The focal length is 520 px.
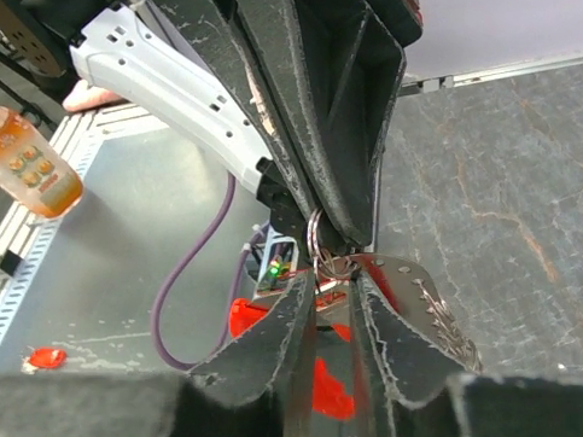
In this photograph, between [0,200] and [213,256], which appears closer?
[213,256]

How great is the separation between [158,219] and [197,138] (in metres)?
0.25

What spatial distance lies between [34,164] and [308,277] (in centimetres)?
67.1

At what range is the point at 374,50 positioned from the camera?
0.19 meters

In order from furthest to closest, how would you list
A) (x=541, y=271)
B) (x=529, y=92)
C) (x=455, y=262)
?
(x=529, y=92) > (x=455, y=262) > (x=541, y=271)

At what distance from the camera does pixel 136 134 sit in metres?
0.84

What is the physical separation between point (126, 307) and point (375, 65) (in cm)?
51.0

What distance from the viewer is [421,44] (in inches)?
27.63

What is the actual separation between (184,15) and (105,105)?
2.758 ft

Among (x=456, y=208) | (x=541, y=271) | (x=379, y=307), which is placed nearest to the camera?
(x=379, y=307)

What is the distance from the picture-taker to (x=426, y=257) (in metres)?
0.51

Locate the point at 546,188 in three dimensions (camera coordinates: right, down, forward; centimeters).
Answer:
(25.6, -3.0, 50.2)

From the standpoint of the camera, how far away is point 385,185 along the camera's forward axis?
1.927 feet

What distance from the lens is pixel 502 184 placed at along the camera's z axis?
52.5 cm

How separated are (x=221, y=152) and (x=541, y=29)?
1.541ft

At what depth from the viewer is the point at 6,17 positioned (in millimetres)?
435

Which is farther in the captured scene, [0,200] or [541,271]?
[0,200]

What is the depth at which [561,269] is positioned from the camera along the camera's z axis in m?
0.45

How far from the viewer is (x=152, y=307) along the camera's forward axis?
1.987ft

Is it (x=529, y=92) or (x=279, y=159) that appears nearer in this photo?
(x=279, y=159)

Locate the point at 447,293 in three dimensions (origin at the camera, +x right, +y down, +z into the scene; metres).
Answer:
(0.146, 0.070, 0.475)

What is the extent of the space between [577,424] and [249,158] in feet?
1.37

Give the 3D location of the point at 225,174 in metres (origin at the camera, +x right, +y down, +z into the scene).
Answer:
(-0.085, -0.058, 0.701)
